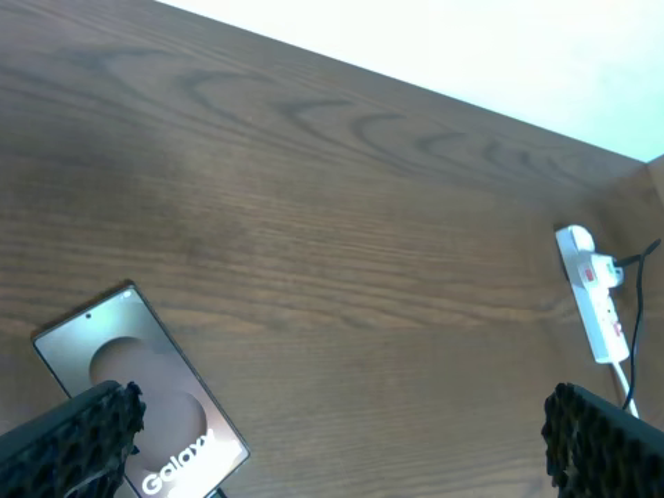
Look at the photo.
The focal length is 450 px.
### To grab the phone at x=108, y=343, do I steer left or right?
left

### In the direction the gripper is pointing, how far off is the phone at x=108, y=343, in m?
0.190 metres

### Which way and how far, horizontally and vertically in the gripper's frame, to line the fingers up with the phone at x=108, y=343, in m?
left by 0.171 metres / down by 0.132 metres

